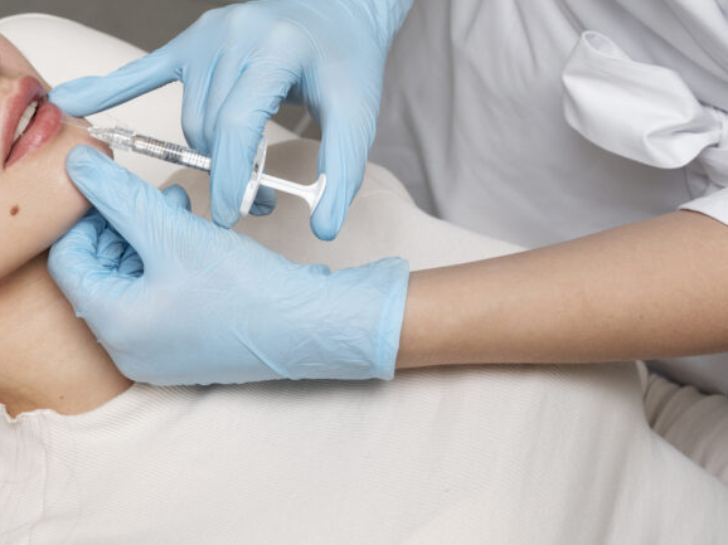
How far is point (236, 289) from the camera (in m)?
0.883
